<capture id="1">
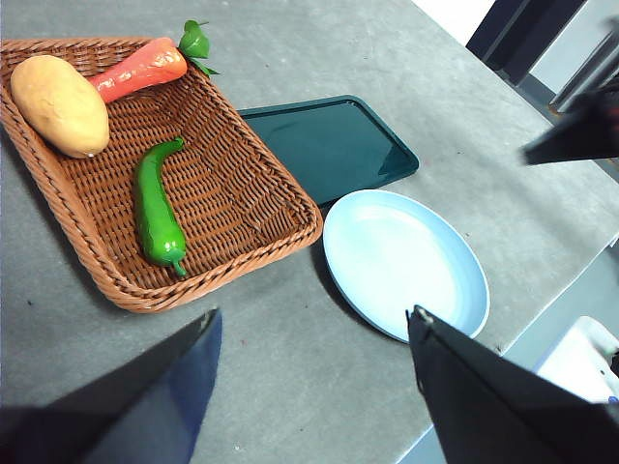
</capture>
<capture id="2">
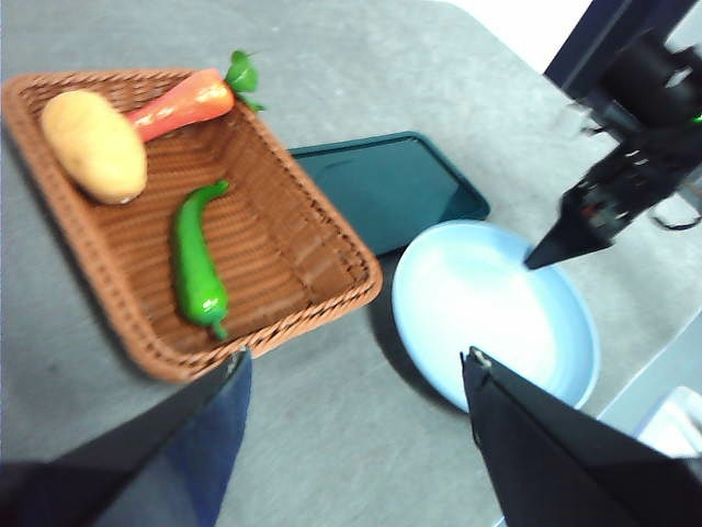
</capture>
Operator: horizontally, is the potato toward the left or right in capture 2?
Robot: left
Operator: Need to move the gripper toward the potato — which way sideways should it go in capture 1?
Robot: left
